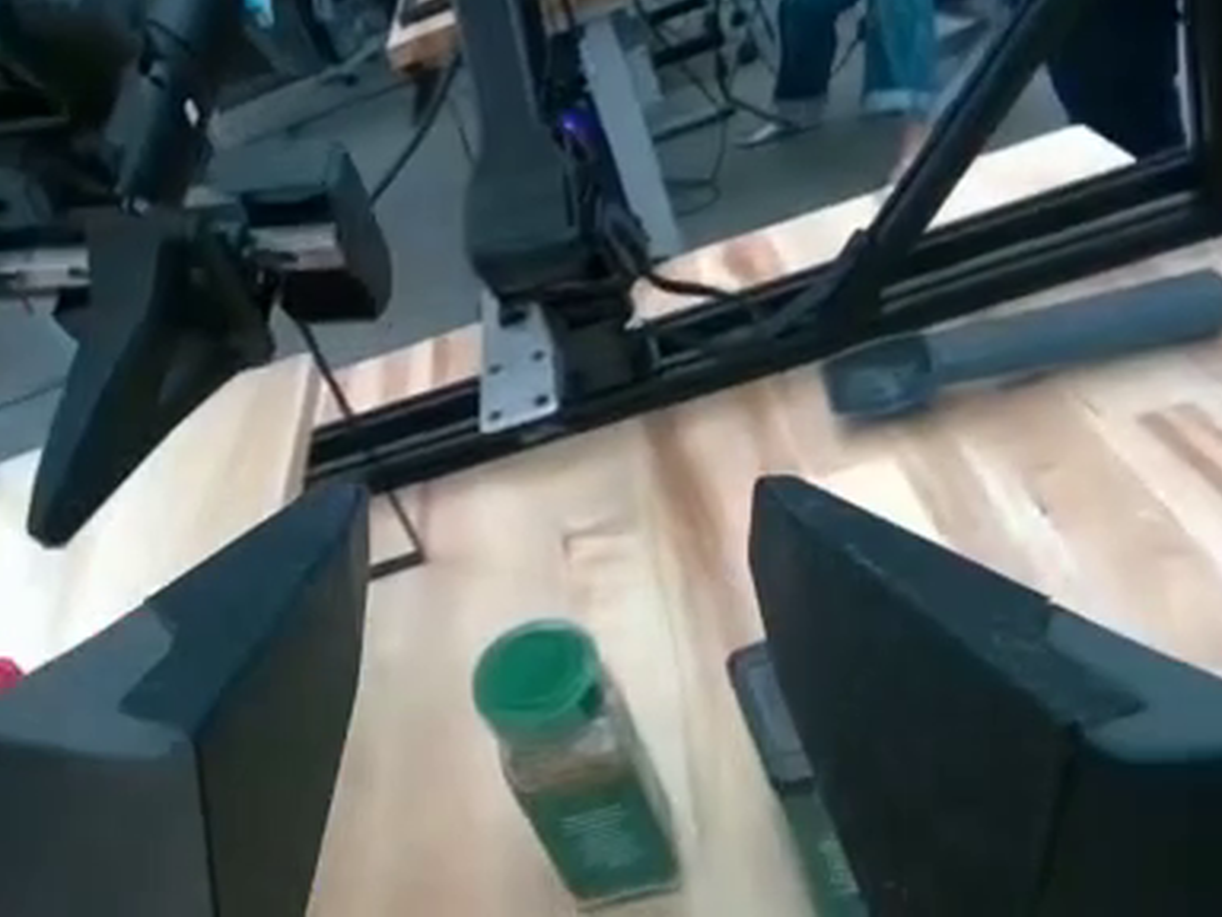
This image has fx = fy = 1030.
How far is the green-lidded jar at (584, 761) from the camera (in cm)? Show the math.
Real size ≈ 4.5 cm
Edges: (517, 792), (639, 737)
Apparent size = sqrt((639 - 517)^2 + (792 - 737)^2) = 134 px
Depth = focal length * real size / apparent size = 1030 * 4.5 / 134 = 34.6 cm
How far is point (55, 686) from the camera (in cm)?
6.4
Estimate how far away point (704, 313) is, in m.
0.665
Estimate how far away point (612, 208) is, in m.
0.582
